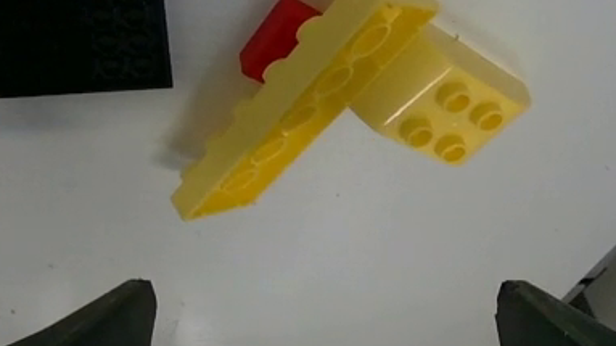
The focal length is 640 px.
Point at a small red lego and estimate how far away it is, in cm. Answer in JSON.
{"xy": [280, 36], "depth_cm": 17.1}
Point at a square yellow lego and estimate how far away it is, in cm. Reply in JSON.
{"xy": [446, 102], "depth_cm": 18.5}
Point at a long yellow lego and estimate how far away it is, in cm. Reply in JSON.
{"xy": [291, 110], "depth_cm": 17.2}
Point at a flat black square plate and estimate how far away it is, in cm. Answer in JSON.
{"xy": [58, 5], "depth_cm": 15.6}
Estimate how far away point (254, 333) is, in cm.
31.5
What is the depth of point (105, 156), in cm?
20.2
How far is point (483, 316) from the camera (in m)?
0.358
